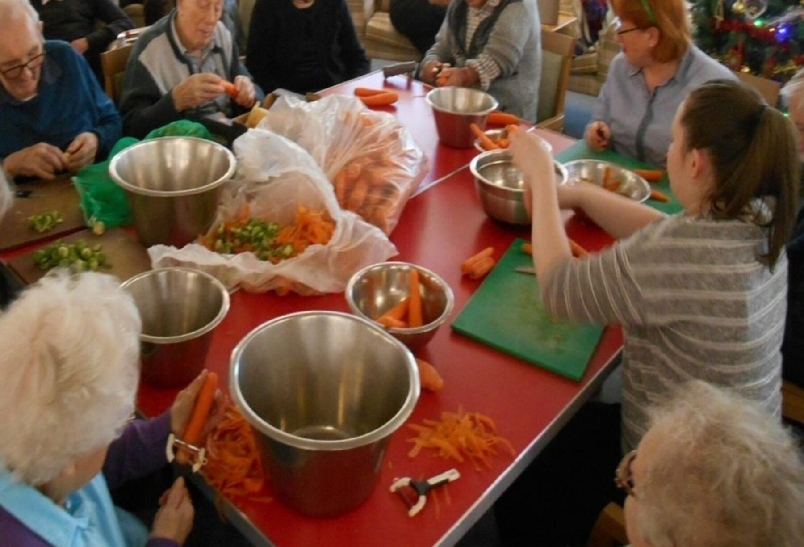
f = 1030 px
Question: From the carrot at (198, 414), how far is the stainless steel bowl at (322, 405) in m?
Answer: 0.22 metres

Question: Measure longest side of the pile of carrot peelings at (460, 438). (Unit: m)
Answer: 0.18 metres

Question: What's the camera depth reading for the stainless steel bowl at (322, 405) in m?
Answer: 1.82 metres

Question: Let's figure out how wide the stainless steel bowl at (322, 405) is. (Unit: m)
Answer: 0.30 metres

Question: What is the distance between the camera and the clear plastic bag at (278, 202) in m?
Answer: 2.26 metres

